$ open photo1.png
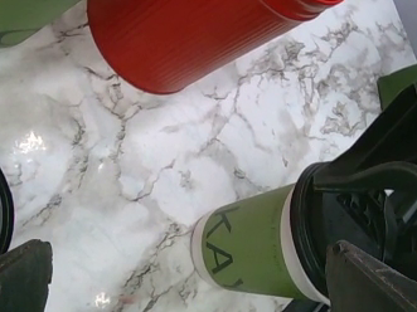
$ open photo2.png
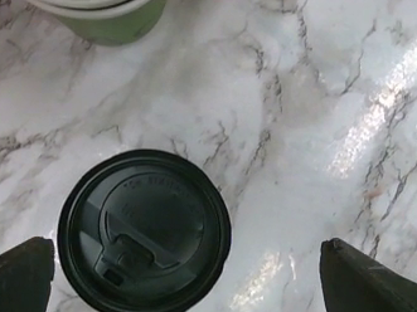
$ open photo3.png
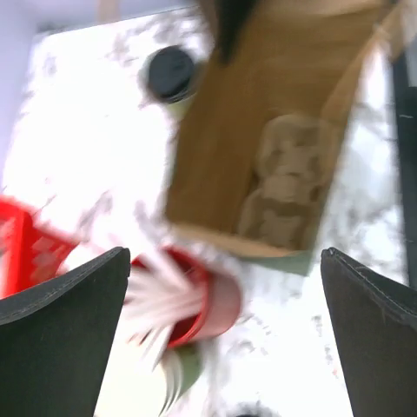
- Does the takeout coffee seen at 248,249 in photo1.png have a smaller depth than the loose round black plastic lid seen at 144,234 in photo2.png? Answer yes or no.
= no
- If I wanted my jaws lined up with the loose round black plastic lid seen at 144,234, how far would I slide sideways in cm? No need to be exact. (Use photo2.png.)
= 3 to the left
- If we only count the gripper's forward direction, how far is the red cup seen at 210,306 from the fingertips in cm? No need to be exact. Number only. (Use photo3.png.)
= 7
